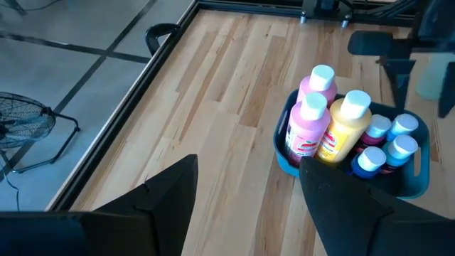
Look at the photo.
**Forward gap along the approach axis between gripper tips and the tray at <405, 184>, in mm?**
186 millimetres

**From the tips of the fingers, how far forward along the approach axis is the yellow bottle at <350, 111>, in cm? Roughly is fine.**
16 centimetres

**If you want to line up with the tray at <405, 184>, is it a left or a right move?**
right

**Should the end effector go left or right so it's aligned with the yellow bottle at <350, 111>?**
right

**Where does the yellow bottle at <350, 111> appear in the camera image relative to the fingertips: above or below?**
above

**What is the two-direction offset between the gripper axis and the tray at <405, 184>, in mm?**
244 millimetres right / 131 millimetres down

